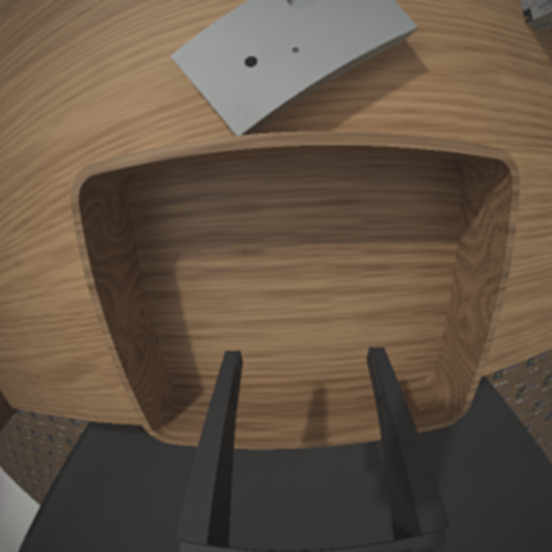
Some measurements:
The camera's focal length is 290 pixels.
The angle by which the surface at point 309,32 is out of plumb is 90 deg.
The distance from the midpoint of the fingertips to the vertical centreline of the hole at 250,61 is 17 centimeters.
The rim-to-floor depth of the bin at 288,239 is 6 centimeters.
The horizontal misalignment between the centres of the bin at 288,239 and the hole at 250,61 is 17 centimeters.
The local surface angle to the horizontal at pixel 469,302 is 90 deg.
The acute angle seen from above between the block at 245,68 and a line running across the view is 38 deg.
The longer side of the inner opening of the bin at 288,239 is 26 centimeters.
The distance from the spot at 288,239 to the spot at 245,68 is 12 centimeters.
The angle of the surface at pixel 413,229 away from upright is 90 deg.
